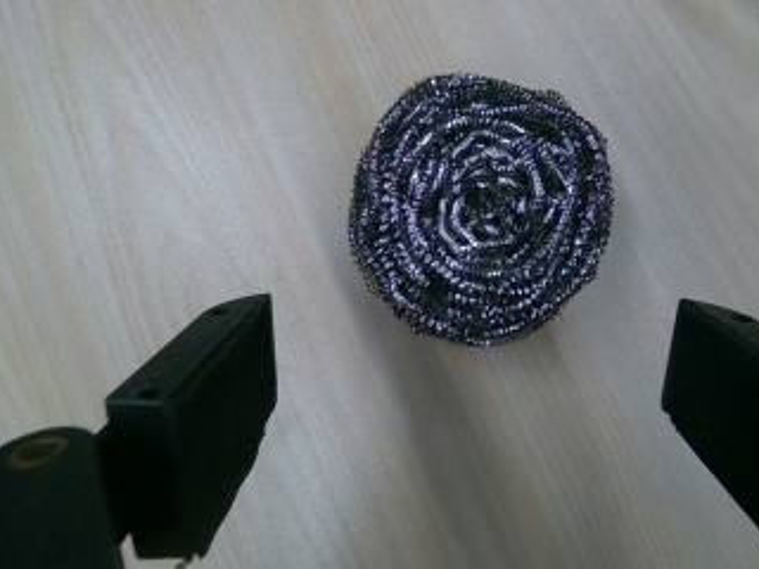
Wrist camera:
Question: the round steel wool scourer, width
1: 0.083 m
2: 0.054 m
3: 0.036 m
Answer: 2: 0.054 m

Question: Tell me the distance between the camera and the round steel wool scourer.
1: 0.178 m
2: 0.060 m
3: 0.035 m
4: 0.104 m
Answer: 4: 0.104 m

